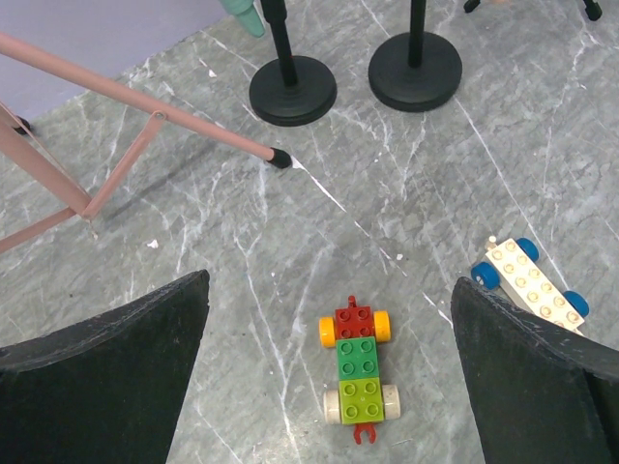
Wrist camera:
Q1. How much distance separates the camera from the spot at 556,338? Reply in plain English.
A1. It's roughly 8.6 cm from the lens.

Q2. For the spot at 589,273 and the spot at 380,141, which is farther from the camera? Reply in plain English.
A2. The spot at 380,141, it's more distant.

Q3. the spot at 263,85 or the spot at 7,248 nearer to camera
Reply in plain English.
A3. The spot at 7,248 is in front.

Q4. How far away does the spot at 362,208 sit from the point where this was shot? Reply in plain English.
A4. About 44.7 cm from the camera.

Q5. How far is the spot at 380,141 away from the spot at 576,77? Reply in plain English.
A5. Roughly 26.8 cm in a straight line.

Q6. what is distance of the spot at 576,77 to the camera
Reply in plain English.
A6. I'd say 49.5 cm.

